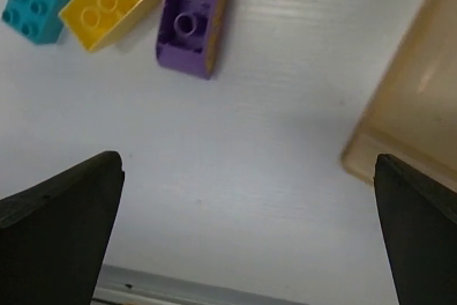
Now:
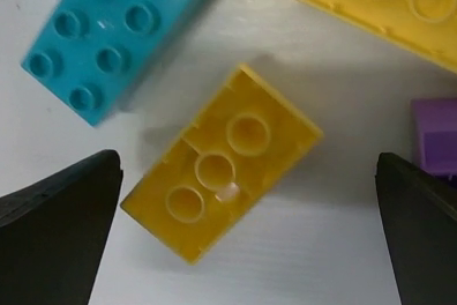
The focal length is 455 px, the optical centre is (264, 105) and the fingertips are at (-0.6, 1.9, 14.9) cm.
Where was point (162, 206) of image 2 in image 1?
[78, 18]
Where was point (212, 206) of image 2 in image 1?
[104, 19]
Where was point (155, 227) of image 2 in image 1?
[74, 30]
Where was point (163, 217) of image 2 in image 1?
[78, 24]
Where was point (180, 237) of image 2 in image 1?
[86, 37]
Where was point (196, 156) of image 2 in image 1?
out of view
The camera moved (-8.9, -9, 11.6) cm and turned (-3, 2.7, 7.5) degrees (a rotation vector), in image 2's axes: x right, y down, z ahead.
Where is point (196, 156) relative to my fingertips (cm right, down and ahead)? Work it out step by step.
Match in image 1: out of view, so can't triangulate
Estimated depth ≈ 13.8 cm
Right of the camera = (x - centre x) × depth / focal length = (196 - 264) × 13.8 / 455 = -2.1 cm
Down from the camera = (y - centre y) × depth / focal length = (156 - 105) × 13.8 / 455 = 1.5 cm
Offset = (right, down, depth) - fingertips = (-2.1, 1.5, 13.8) - (-0.6, 1.9, 14.9) = (-1.5, -0.4, -1.1) cm
Is that point where the fingertips would close? maybe
